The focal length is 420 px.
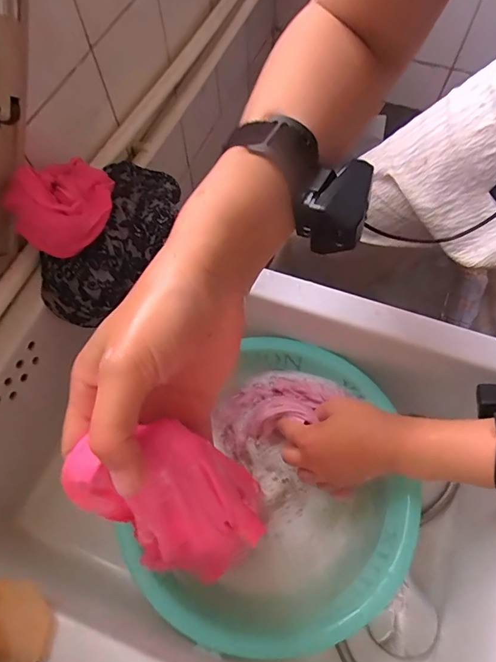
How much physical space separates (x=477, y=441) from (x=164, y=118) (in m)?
0.584

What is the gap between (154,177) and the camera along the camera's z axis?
525 millimetres

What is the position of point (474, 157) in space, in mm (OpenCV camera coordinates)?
(267, -203, 502)

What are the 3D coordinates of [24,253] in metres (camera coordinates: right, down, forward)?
(-0.244, -0.083, 0.465)

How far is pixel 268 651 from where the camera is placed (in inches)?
14.48

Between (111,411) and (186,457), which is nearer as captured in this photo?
(111,411)

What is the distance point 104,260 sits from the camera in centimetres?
45.9

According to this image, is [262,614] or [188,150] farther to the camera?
[188,150]

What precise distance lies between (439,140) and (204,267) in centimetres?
44.2

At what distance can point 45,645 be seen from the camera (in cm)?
31.2

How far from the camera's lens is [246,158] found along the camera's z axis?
25.9 cm

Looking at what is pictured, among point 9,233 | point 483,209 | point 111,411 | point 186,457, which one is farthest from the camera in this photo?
point 483,209

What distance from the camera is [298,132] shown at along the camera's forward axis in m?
0.260

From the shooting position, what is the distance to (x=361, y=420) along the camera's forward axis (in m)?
0.392

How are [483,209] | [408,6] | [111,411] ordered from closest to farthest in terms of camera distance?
[111,411], [408,6], [483,209]

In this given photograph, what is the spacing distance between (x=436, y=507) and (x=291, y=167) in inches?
17.76

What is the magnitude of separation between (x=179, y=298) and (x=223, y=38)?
653 millimetres

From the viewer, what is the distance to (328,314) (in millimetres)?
461

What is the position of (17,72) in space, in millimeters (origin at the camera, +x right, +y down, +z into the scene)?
(-207, -230, 391)

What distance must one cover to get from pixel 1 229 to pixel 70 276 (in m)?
0.076

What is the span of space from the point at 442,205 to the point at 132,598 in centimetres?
57.3

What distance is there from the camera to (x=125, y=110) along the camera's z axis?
1.888 feet
